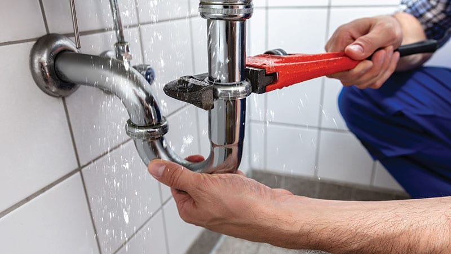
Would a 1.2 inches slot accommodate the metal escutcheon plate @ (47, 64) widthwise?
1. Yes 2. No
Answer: 2. No
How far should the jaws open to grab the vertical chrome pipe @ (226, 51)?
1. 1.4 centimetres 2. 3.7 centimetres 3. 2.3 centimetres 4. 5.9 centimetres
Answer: 2. 3.7 centimetres
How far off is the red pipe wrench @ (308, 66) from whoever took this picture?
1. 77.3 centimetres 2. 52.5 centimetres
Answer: 2. 52.5 centimetres
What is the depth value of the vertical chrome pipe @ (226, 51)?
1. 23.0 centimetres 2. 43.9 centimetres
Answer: 2. 43.9 centimetres
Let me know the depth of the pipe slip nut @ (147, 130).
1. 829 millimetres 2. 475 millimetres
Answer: 2. 475 millimetres
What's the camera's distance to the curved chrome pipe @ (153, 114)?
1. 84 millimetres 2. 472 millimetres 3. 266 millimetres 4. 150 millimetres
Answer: 2. 472 millimetres
